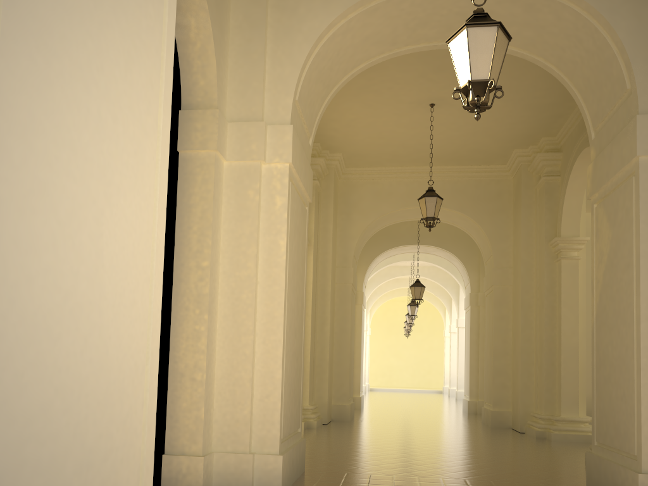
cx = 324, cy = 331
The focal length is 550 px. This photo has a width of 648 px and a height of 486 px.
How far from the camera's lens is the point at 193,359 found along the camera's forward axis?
5.64m

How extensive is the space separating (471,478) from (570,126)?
8.17m

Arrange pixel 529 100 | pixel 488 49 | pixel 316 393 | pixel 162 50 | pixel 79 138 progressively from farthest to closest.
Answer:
pixel 316 393
pixel 529 100
pixel 488 49
pixel 162 50
pixel 79 138

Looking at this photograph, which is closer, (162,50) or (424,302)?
(162,50)

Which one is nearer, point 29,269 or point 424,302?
point 29,269

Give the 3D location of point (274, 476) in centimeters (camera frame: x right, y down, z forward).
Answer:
(-51, 152, 580)

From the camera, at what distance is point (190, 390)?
5.62 metres

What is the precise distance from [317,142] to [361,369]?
341 inches

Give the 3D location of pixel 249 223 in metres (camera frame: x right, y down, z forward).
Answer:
(-0.80, -1.17, 5.98)

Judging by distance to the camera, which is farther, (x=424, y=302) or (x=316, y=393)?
(x=424, y=302)

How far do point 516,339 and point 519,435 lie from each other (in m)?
2.38

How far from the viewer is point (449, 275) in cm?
2759

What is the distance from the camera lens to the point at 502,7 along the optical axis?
643 centimetres

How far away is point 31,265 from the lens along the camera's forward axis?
1.85 m

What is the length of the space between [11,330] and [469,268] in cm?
1789

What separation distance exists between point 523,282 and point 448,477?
7.25 meters

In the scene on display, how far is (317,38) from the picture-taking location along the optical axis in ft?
20.2

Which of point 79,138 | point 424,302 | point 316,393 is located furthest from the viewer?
point 424,302

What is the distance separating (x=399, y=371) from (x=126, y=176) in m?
38.7

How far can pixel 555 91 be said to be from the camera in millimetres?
10273

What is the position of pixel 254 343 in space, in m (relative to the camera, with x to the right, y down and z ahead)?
(-0.75, 0.13, 5.92)

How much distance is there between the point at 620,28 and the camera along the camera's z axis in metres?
5.71

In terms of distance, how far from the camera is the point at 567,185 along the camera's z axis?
11.4 metres
